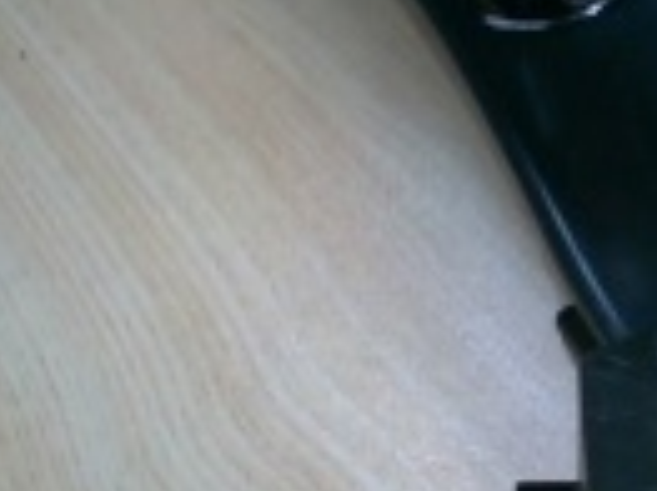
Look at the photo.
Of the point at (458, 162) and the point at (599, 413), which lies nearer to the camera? The point at (599, 413)
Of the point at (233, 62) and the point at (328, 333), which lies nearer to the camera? The point at (328, 333)
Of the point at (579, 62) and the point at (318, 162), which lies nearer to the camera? The point at (579, 62)
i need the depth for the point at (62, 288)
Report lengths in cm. Around 17.6 cm
